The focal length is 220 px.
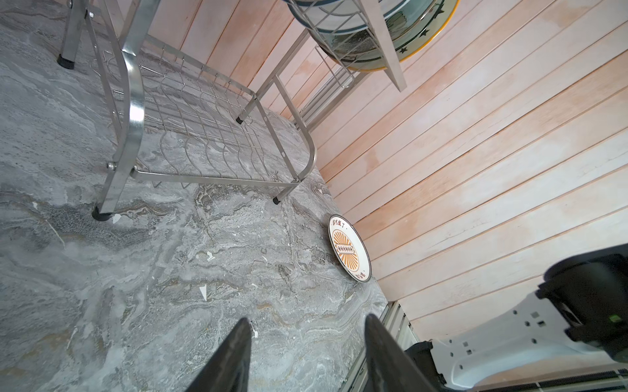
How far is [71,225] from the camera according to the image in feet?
0.729

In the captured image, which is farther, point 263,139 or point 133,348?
point 263,139

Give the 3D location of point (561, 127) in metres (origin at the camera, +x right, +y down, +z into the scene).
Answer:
(0.624, -0.170, 0.542)

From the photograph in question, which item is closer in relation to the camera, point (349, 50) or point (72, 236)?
point (72, 236)

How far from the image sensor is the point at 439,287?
668mm

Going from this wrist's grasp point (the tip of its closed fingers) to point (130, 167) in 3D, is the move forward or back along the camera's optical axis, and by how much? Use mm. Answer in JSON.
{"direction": "forward", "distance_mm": 111}

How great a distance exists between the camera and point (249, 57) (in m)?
0.582

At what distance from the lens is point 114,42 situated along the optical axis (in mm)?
190

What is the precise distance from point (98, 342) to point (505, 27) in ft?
3.234

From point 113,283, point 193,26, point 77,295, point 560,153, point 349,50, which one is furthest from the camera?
point 560,153

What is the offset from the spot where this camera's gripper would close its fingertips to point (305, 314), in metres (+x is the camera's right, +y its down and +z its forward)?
(-0.007, 0.141, 0.299)

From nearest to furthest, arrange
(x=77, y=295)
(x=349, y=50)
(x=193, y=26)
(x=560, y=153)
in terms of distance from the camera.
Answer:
(x=77, y=295) < (x=349, y=50) < (x=193, y=26) < (x=560, y=153)

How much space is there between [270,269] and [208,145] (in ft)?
0.834

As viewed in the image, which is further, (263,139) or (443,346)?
(263,139)

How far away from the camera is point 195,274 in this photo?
28.9 centimetres

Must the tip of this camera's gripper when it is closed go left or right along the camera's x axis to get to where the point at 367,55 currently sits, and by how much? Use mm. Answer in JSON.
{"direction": "right", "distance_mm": 81}

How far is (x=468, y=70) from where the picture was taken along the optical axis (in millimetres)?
628

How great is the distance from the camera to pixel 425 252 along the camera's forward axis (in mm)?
686

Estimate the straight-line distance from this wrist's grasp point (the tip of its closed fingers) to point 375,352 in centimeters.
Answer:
2.8

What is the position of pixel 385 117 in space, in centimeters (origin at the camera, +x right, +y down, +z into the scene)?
(25.7, -26.0, 74.0)

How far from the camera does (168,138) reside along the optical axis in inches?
14.54

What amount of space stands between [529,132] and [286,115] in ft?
2.351

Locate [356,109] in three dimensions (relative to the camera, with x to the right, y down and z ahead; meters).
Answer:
(0.170, -0.305, 0.787)

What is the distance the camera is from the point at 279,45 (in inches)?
23.68

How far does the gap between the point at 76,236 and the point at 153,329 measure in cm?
11.8

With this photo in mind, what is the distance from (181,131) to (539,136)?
32.94 inches

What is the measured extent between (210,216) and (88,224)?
14.2 cm
